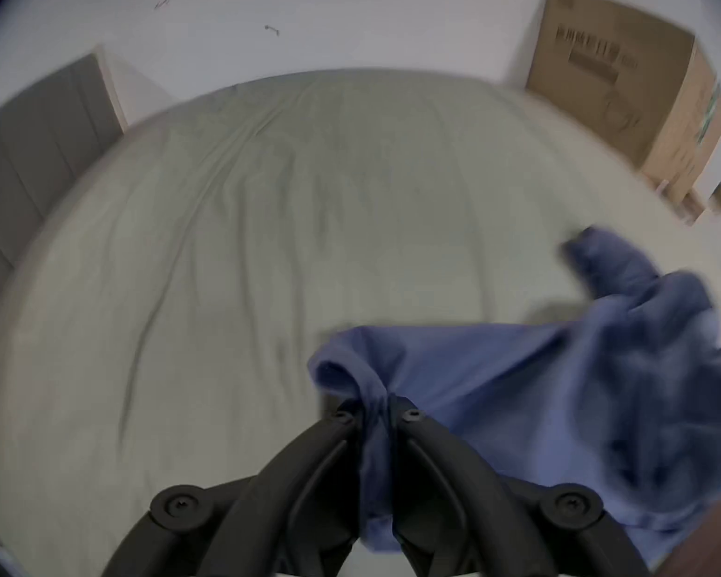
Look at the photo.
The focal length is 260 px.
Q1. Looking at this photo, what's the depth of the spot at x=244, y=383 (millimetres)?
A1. 137 mm

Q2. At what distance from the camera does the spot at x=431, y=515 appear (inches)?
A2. 2.3 in

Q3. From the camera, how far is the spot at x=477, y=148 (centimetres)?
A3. 30.0 cm

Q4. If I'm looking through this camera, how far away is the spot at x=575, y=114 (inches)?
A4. 21.2 in

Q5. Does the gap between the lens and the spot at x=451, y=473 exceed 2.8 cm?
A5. yes

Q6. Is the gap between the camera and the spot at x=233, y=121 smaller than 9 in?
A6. no

